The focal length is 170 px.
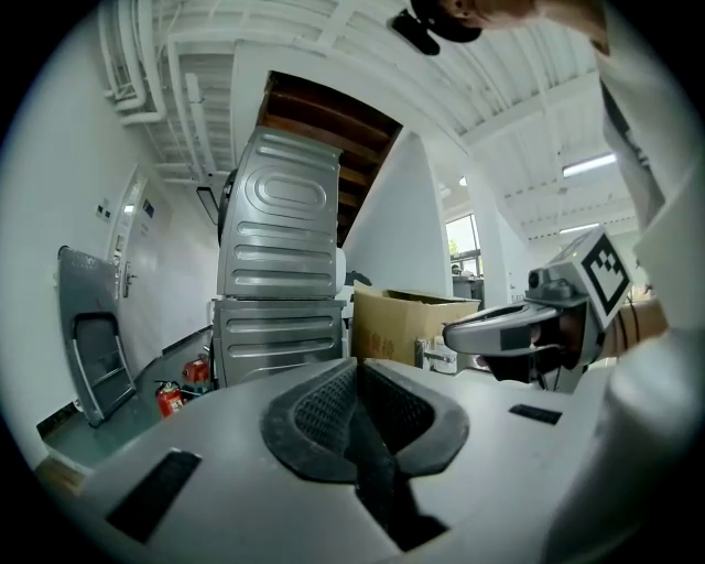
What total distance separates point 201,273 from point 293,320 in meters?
3.637

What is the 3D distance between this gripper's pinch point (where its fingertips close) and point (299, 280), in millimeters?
582

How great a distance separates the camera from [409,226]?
4.577 feet

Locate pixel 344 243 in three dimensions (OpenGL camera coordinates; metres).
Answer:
(-0.155, 0.532, -2.386)

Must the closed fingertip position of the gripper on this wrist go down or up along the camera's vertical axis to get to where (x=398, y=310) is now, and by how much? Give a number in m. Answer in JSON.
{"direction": "down", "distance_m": 0.075}

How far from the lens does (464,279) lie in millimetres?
1363

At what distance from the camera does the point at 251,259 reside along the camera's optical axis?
1.820 feet

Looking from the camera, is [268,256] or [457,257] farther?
[457,257]

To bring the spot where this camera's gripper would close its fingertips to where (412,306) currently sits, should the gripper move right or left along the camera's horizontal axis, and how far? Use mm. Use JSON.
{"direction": "right", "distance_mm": 225}

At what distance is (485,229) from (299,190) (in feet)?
6.046

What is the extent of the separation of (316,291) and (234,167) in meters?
1.977

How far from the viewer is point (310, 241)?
67.9cm

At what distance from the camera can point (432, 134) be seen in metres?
1.180

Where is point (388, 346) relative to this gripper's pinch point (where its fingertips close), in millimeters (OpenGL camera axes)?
(145, -250, -615)

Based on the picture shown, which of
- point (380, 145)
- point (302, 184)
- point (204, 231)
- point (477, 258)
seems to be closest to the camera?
point (302, 184)

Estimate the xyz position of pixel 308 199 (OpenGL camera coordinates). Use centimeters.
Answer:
(-20.5, 36.1, -68.7)

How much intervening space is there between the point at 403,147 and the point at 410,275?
134.1 cm

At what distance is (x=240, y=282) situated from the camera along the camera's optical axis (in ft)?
1.739

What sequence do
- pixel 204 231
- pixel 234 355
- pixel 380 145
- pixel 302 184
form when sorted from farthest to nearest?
pixel 204 231, pixel 380 145, pixel 302 184, pixel 234 355

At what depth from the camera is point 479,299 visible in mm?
1653

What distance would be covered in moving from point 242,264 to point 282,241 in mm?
175

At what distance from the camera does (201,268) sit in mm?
2697

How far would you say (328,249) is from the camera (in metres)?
0.720

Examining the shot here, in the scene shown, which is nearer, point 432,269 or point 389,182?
point 432,269

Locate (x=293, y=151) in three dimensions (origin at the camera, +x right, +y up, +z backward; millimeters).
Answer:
(-296, 625, -659)

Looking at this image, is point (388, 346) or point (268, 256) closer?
point (268, 256)

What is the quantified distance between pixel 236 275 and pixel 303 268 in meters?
0.257
